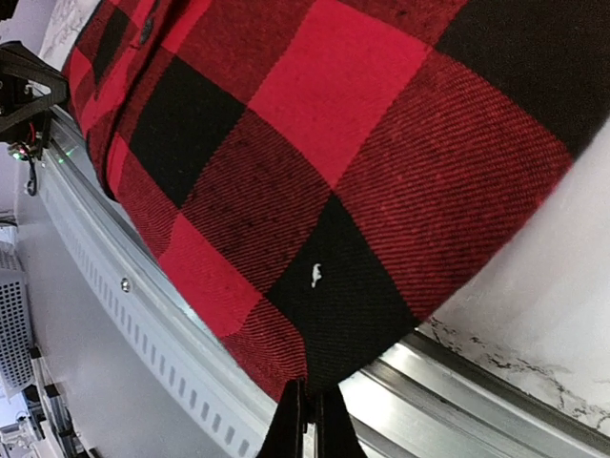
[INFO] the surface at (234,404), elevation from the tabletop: 0.0 centimeters
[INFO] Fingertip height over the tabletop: 2.2 centimeters
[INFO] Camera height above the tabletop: 9.6 centimeters
